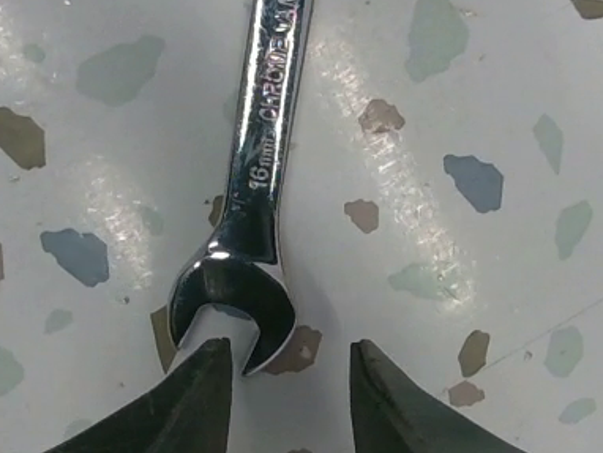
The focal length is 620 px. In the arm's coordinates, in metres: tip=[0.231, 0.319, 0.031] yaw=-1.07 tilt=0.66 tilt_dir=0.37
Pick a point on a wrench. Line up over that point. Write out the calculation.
Wrench: pixel (234, 273)
Going straight down, the gripper lands at: (282, 333)
Error right in the picture ≈ -0.013 m
Error up in the picture ≈ 0.016 m
Picture right, in the arm's axes = (cos(yaw), sin(yaw)) = (cos(-1.07), sin(-1.07)) = (0.480, -0.877)
Picture up, in the arm's axes = (-sin(yaw), cos(yaw)) = (0.877, 0.480)
Move = error right · picture right + error up · picture up = -0.013 · (0.480, -0.877) + 0.016 · (0.877, 0.480) = (0.008, 0.019) m
Goal = tip + move = (0.231, 0.319) + (0.008, 0.019) = (0.239, 0.338) m
Length of the move = √(0.008² + 0.019²) = 0.021 m
Already lined up (within 0.02 m)? 0.021 ≥ 0.02, so no
